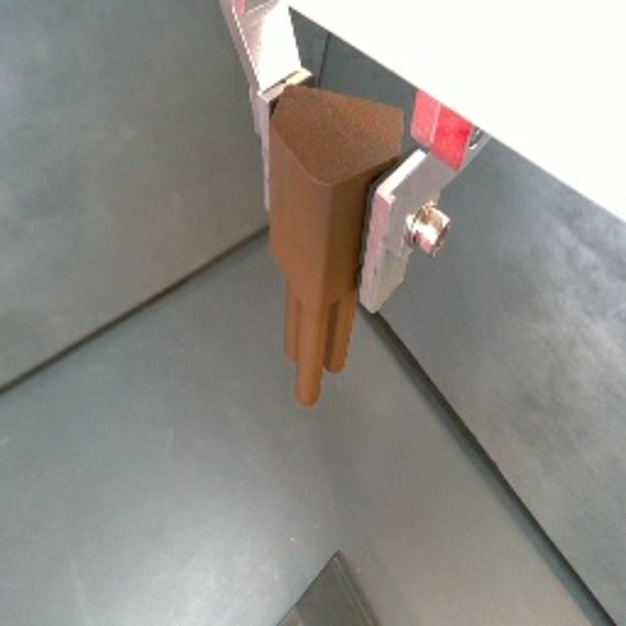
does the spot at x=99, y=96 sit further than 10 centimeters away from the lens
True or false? True
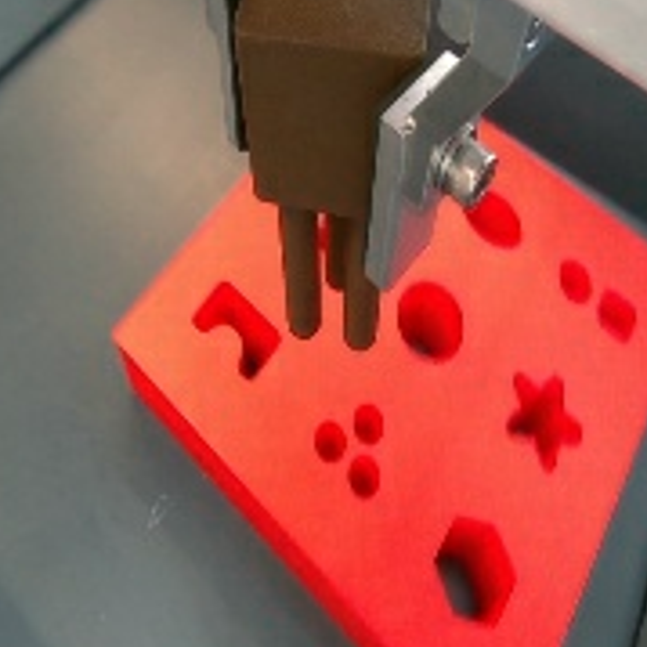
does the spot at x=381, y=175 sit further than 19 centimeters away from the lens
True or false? False
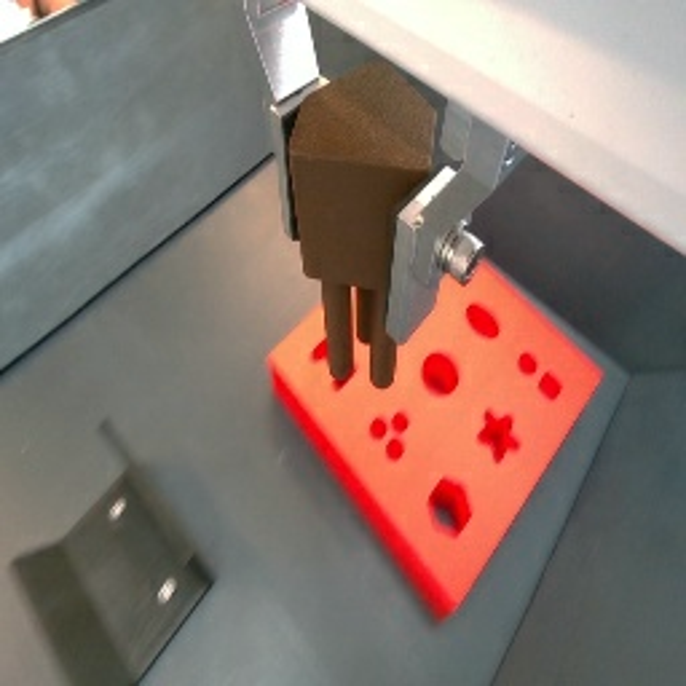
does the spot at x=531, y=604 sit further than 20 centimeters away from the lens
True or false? True
